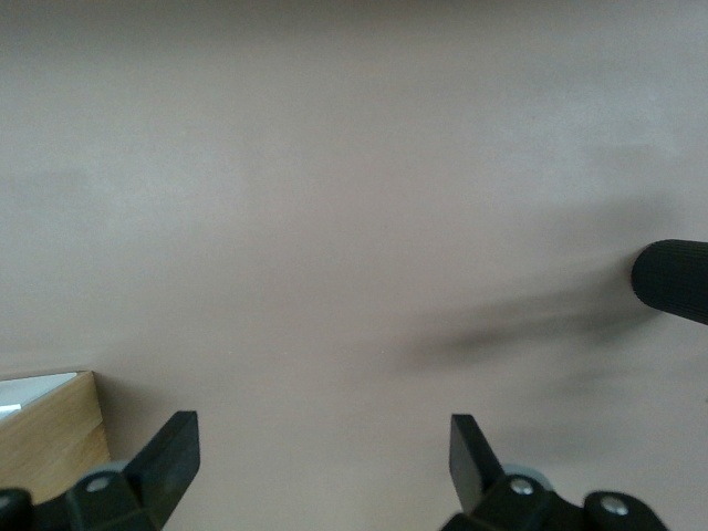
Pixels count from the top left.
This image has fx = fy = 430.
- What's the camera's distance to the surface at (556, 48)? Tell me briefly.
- I'd say 53.5 cm.
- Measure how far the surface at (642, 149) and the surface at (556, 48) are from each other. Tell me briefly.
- My estimate is 17.3 cm.
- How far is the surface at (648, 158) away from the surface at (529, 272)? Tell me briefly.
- They're about 21.3 cm apart.
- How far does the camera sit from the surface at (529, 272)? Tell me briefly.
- Looks like 57.2 cm.
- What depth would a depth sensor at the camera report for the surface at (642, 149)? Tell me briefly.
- 55.2 cm.
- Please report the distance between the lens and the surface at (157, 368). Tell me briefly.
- The camera is 58.4 cm from the surface at (157, 368).
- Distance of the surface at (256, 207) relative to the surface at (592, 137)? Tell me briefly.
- 44.5 cm
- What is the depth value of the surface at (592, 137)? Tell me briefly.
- I'd say 55.0 cm.
